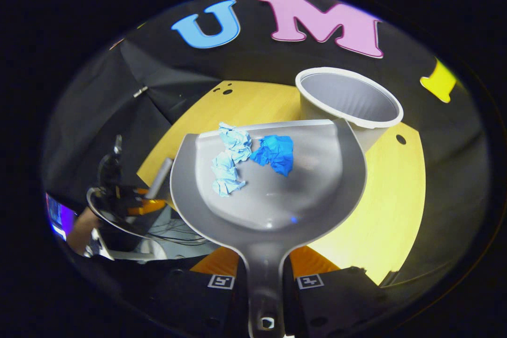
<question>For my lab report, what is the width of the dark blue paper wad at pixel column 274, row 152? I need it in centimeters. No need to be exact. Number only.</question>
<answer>4</answer>
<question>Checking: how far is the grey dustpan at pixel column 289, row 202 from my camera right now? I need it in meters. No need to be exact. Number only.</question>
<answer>0.15</answer>
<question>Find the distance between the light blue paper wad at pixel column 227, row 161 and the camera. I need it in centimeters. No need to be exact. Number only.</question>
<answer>17</answer>
